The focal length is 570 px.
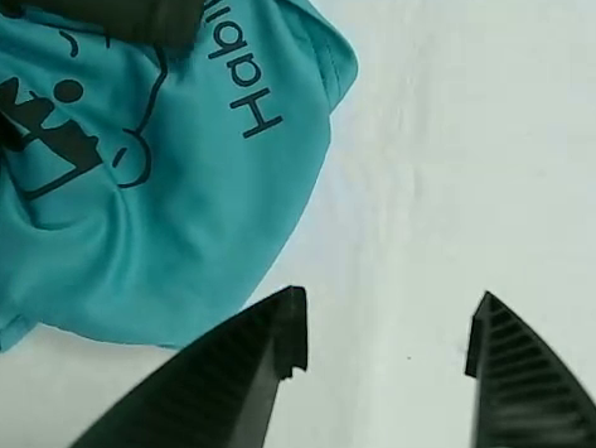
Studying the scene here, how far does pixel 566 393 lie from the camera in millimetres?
92

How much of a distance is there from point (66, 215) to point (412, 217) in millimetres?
147

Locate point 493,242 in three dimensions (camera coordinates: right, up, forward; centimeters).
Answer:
(9.3, -0.9, 26.5)

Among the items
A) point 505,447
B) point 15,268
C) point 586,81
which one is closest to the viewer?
point 505,447

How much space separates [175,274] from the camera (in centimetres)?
23.8

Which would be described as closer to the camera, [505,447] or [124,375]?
[505,447]

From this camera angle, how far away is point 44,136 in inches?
8.74

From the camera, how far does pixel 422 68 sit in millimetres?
263

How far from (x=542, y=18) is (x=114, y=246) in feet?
0.73

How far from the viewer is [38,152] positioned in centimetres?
22.1

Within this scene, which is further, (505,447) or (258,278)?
(258,278)

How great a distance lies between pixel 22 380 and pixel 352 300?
0.15m

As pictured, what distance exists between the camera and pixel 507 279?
266mm

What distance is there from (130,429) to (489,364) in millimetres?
62

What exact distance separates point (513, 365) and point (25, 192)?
191 millimetres

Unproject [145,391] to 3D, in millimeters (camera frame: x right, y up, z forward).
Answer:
(-26, -29, 99)

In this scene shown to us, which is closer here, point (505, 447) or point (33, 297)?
point (505, 447)

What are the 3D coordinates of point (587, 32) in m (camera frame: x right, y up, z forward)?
(0.140, 0.093, 0.268)

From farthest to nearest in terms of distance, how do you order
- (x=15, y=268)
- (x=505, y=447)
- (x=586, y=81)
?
(x=586, y=81)
(x=15, y=268)
(x=505, y=447)

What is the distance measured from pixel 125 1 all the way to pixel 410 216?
15.0 cm

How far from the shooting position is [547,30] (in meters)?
0.27

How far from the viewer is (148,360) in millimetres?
256

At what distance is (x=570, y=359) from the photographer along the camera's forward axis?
0.878 feet
